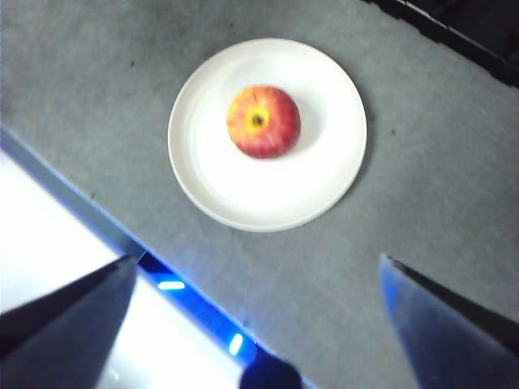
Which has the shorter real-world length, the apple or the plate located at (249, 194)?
the apple
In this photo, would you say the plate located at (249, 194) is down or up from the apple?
down
